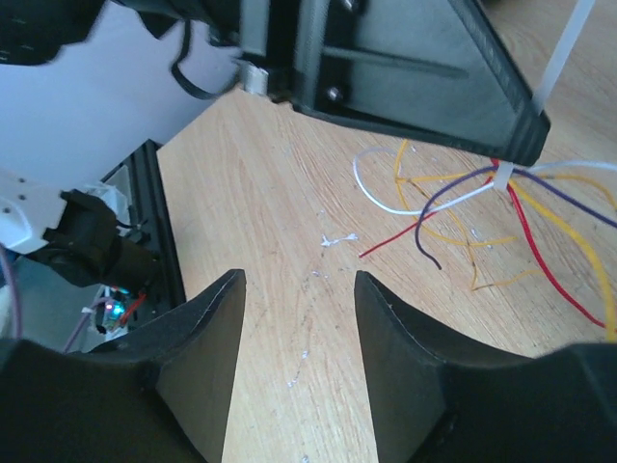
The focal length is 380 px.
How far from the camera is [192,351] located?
0.262ft

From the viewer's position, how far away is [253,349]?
0.377 metres

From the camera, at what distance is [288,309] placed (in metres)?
0.378

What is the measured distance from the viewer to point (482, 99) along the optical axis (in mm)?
120

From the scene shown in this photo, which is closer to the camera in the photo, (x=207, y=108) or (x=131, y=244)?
(x=131, y=244)

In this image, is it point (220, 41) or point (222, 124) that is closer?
point (220, 41)

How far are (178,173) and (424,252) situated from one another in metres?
0.427

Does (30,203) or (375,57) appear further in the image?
(30,203)

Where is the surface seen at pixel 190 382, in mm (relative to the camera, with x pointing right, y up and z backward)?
(-25, -31, -79)

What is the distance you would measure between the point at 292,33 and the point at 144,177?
58.7 centimetres

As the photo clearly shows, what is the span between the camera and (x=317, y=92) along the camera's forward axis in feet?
0.439

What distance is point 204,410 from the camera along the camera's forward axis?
0.298 ft

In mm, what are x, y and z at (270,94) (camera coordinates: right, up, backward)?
(-14, 49, -133)

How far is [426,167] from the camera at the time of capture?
37.5cm

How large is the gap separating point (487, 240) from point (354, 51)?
236mm

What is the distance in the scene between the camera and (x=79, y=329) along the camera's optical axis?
20.41 inches

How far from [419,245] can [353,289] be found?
2.86 inches

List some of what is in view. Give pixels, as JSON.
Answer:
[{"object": "strands", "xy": [528, 232]}, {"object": "wires", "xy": [461, 199]}]
